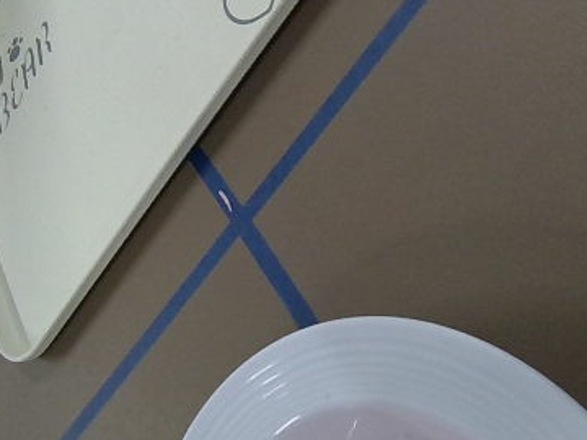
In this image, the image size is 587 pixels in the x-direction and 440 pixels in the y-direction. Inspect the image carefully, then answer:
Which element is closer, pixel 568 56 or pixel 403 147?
pixel 568 56

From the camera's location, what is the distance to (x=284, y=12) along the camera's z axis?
36.0cm

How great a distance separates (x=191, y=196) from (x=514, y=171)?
0.575 ft

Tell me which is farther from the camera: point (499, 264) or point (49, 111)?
point (49, 111)

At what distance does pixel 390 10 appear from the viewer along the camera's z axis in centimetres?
33.1

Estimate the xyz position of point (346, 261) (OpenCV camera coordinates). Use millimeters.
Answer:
(22, 18, 318)

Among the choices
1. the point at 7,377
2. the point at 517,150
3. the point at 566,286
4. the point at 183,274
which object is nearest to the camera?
the point at 566,286

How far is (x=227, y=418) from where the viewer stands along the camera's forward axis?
0.969 ft

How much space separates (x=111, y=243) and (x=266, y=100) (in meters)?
0.118

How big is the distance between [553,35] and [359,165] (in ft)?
0.298

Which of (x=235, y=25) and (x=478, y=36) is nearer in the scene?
(x=478, y=36)

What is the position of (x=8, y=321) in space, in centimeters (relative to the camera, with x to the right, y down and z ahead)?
(-18.2, 6.5, 47.4)

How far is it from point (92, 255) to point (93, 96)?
102 mm

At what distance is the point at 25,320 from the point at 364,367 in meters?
0.285

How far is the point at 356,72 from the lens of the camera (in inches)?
13.22

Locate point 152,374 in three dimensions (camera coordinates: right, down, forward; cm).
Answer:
(-7.3, 8.0, 38.5)

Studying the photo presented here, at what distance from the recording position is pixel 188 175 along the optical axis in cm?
39.7

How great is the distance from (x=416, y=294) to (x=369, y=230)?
36 millimetres

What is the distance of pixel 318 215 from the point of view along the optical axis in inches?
13.10

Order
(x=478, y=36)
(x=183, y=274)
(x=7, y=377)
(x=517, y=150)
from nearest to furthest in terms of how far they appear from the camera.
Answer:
(x=517, y=150) → (x=478, y=36) → (x=183, y=274) → (x=7, y=377)

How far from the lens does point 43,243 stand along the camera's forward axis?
0.474m

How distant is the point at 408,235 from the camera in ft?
0.987

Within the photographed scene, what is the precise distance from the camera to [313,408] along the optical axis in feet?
0.902
